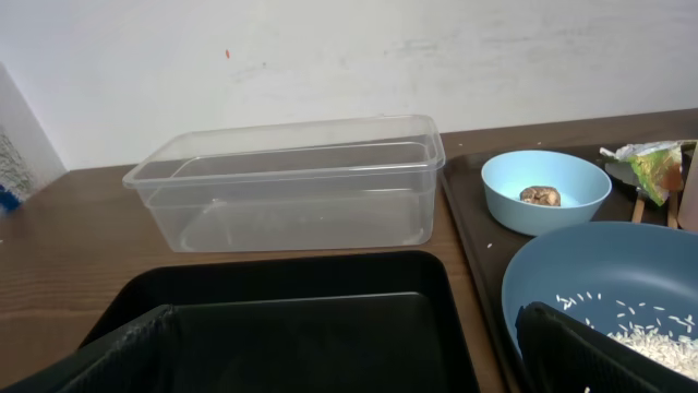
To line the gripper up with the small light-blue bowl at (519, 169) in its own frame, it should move 0.19m to the right and 0.08m down.
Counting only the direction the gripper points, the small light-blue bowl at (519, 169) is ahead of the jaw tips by 0.31m.
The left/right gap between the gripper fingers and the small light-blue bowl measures 0.19m to the right.
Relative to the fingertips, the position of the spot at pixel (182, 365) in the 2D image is lower.
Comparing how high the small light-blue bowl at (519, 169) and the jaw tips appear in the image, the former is higher.
